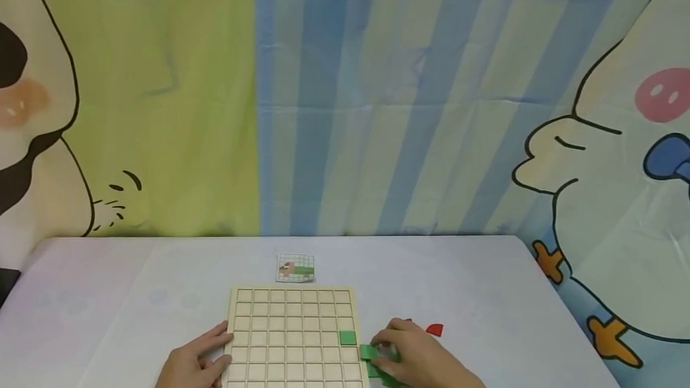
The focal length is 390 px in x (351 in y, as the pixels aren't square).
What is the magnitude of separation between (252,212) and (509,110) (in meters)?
0.494

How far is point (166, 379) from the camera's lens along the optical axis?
48.2cm

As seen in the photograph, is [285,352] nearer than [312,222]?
Yes

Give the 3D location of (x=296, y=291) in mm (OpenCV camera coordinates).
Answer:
(-90, 197, 698)

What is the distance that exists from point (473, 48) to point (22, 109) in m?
0.670

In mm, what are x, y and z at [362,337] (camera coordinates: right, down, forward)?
(27, 262, 634)

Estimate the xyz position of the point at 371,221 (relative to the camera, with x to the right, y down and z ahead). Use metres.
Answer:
(0.052, 0.064, 0.821)

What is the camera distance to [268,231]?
786 millimetres

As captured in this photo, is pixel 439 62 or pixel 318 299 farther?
pixel 318 299

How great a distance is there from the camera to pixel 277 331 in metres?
0.626

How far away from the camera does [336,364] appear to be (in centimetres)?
59.6

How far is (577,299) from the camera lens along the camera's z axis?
782mm

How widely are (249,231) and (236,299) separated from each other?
17.5cm

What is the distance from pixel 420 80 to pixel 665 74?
376 millimetres

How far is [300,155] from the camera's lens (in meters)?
0.655

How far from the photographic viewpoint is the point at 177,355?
52.0 centimetres

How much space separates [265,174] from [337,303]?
0.287 metres

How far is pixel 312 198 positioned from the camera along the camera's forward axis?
0.737 metres

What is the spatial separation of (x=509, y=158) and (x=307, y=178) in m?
0.378

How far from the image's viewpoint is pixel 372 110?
2.071ft

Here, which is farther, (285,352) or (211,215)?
(211,215)
